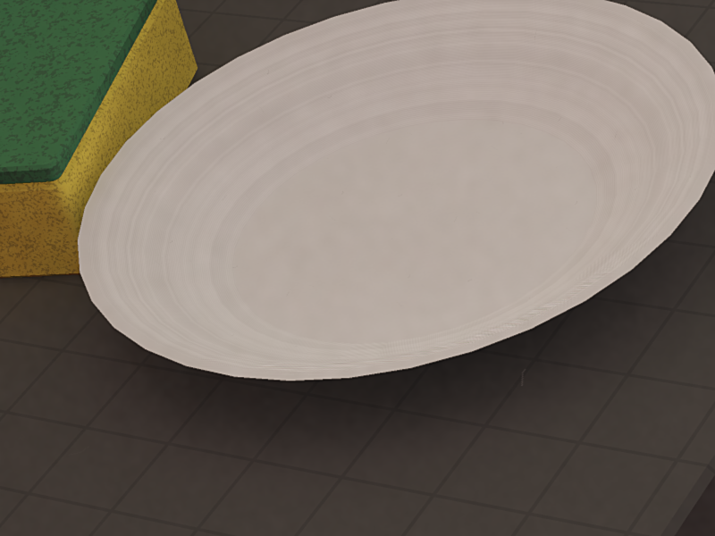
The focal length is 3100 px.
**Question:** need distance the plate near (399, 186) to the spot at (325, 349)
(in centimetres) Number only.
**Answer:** 7.8

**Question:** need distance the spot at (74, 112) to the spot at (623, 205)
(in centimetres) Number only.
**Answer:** 16.4

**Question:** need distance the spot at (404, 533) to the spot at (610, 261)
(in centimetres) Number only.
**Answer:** 9.7

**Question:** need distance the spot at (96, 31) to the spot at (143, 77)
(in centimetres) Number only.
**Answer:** 2.0

